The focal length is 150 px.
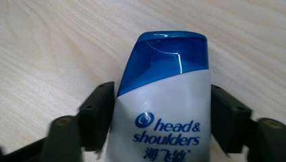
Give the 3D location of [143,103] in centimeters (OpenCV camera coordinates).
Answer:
(0.0, 1.0, 6.6)

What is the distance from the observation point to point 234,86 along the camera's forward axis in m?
0.11

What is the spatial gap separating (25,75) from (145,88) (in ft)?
0.32

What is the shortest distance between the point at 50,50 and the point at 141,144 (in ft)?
0.32

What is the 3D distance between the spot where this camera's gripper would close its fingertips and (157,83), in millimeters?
46

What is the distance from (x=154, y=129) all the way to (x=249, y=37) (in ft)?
0.34

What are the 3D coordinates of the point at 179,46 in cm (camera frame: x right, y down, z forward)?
(1.7, -1.6, 6.8)

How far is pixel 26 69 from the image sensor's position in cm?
10.9

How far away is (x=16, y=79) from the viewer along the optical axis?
0.356ft

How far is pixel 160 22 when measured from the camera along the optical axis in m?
0.11

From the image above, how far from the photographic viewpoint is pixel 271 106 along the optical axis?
0.350ft

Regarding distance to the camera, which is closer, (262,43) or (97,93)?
(97,93)

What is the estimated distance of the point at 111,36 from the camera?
0.364 feet

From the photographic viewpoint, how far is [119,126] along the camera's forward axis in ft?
0.23

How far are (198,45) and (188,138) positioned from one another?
0.152 ft

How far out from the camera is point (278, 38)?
11.1 cm

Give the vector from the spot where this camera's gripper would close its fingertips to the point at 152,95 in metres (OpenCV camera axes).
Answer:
(-0.004, -0.002, -0.046)

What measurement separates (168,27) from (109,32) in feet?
0.15

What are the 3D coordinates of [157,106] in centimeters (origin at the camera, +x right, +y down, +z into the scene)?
(0.7, 1.1, 6.5)

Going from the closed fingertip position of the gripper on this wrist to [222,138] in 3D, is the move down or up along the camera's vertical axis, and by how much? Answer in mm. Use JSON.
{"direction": "down", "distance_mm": 21}

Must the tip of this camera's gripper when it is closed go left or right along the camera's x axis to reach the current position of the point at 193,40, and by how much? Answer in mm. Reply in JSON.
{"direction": "right", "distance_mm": 19}

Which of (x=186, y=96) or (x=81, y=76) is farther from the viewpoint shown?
(x=81, y=76)

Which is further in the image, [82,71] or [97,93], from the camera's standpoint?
[82,71]

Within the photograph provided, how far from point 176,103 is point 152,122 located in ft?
0.04

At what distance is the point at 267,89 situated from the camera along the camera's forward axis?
108 mm
